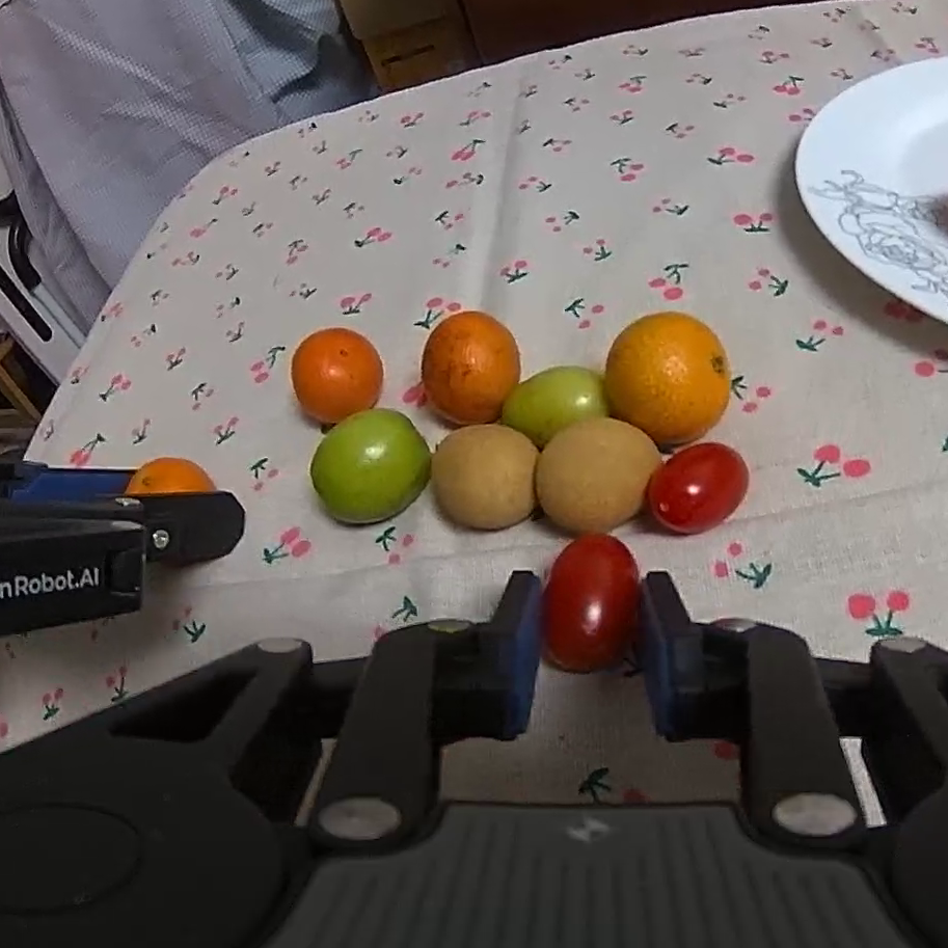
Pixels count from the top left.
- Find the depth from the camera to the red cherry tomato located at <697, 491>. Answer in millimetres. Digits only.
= 172
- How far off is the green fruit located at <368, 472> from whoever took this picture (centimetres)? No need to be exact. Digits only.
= 20
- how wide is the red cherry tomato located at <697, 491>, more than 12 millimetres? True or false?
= True.
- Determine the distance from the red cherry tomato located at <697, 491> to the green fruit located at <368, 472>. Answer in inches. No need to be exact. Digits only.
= 3
